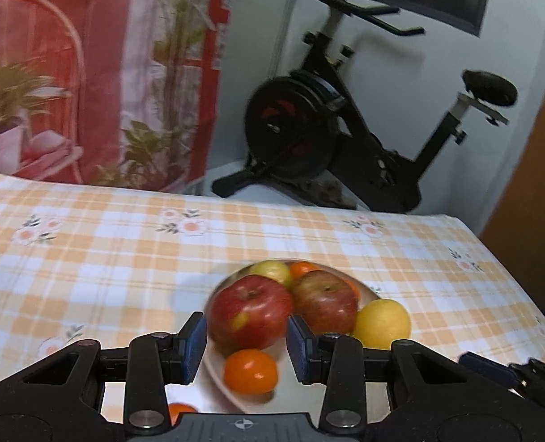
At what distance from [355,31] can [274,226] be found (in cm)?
130.7

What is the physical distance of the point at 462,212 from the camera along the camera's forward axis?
1.318 m

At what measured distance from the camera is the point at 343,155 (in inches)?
52.41

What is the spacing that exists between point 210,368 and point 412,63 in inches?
56.81

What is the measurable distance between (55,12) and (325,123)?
105.3 cm

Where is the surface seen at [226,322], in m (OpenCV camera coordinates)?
(-0.034, 0.077, 0.244)

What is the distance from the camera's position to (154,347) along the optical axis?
91 millimetres

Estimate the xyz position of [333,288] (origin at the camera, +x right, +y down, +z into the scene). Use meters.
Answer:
(0.053, 0.057, 0.282)

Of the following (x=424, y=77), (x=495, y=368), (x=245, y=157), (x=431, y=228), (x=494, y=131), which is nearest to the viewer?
(x=495, y=368)

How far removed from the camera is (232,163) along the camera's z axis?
1.709 metres

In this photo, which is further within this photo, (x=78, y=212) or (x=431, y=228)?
(x=431, y=228)

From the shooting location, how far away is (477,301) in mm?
407

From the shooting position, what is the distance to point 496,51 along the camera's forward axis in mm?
995

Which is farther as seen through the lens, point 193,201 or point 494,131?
point 494,131

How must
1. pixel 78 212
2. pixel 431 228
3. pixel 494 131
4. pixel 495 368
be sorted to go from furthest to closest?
pixel 494 131, pixel 431 228, pixel 78 212, pixel 495 368

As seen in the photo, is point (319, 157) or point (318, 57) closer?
point (318, 57)

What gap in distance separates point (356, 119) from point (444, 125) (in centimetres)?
34.2

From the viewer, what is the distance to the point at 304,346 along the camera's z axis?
4.37 inches

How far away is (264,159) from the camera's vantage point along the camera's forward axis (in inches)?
60.48

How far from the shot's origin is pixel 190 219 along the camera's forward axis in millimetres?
428

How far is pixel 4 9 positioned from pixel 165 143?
23.10 inches

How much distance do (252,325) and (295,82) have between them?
1.234m

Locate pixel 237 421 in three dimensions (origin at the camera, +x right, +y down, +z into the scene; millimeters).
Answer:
(-6, 40, 57)
